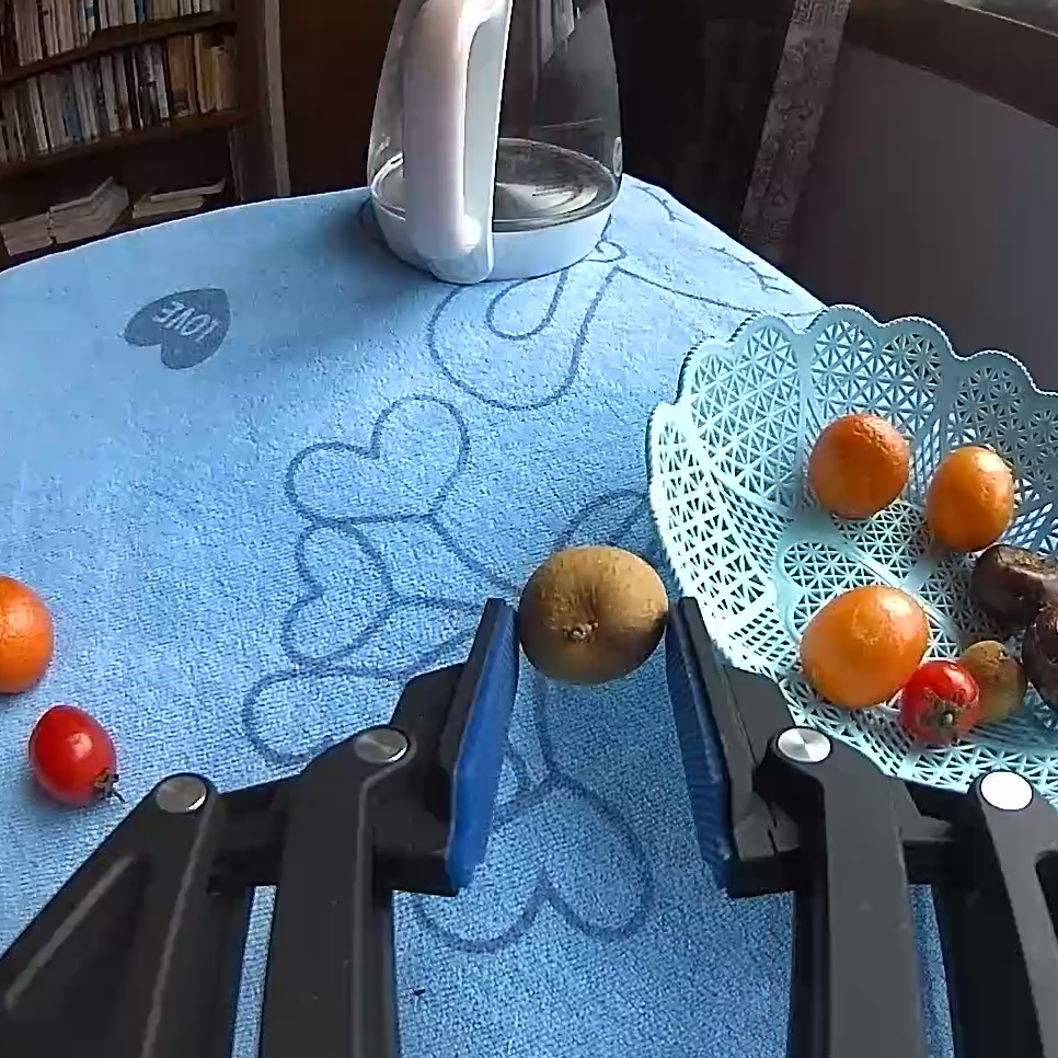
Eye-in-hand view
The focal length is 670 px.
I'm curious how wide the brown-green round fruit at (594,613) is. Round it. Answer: 3 cm
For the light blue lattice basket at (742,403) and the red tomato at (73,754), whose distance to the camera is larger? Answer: the light blue lattice basket
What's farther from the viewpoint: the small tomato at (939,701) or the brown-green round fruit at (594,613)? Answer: the small tomato
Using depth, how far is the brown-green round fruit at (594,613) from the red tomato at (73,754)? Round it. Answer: 15 cm
